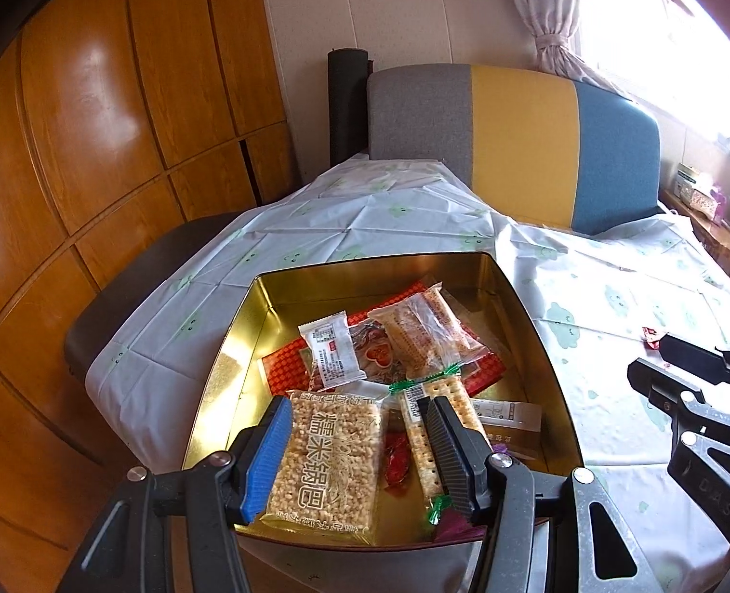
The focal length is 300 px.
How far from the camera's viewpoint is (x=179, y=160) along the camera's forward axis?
0.760 meters

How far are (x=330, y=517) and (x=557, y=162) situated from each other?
106.6 centimetres

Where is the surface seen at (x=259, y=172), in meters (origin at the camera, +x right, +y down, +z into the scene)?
(-0.448, -0.545, 1.144)

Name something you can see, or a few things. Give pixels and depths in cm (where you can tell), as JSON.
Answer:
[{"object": "puffed rice bar", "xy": [325, 455], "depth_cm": 18.0}, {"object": "clear-wrapped pastry", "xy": [421, 333]}, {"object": "gold tin", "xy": [498, 296], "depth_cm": 30.1}, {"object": "cracker pack", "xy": [455, 401]}]

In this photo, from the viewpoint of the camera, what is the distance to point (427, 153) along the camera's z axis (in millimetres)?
917

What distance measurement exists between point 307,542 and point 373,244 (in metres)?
0.390

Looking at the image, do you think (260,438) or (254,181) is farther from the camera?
(254,181)

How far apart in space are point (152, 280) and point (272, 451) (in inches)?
23.73

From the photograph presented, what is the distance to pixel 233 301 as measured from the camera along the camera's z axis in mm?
391

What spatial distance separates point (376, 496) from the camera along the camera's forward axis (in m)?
0.163

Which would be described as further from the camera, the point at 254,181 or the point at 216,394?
the point at 254,181

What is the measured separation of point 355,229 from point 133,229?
672 millimetres

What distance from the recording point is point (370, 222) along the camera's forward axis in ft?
1.652

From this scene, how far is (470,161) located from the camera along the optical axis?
0.875 metres

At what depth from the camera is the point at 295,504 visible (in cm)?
16.0

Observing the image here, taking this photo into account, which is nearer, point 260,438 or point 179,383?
point 260,438

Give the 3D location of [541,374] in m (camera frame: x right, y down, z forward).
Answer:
(0.141, 0.058, 0.199)

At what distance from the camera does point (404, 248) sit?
0.428m
